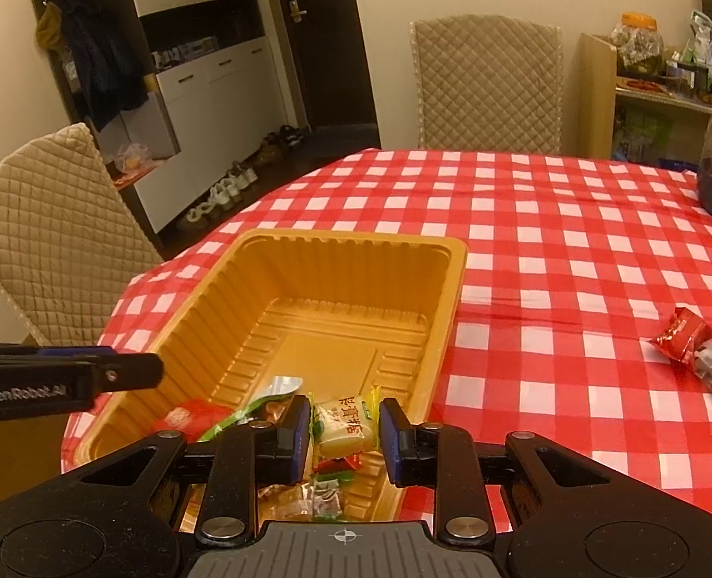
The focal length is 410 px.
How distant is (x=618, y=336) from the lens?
303mm

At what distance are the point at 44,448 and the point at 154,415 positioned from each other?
59.97 inches

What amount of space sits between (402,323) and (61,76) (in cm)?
230.1

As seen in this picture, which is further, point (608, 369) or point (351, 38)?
point (351, 38)

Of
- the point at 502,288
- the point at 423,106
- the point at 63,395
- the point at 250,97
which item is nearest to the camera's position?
the point at 63,395

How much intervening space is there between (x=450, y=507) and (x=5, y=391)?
0.459 feet

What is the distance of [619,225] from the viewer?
1.385 ft

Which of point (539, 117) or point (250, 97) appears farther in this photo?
point (250, 97)

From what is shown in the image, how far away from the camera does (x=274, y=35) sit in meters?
2.688

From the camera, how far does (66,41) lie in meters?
1.458

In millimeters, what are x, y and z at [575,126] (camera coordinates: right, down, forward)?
(730, -544, 1172)

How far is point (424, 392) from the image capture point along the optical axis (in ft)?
0.738

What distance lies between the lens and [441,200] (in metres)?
0.511

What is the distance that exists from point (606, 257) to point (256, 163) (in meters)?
2.650

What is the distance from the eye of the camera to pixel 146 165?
203.9 cm

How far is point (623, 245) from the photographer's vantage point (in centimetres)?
39.7

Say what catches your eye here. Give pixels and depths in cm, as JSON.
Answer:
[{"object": "red snack", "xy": [682, 338], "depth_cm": 25.8}, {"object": "green-white packet", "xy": [267, 396], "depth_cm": 28.3}, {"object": "orange plastic tray", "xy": [335, 256], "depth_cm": 36.9}, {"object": "yellow-white candy", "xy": [342, 423], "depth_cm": 13.1}, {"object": "red packet", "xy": [194, 414], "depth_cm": 27.0}]

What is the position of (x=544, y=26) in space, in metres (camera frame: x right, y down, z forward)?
(0.518, -0.721, 0.884)
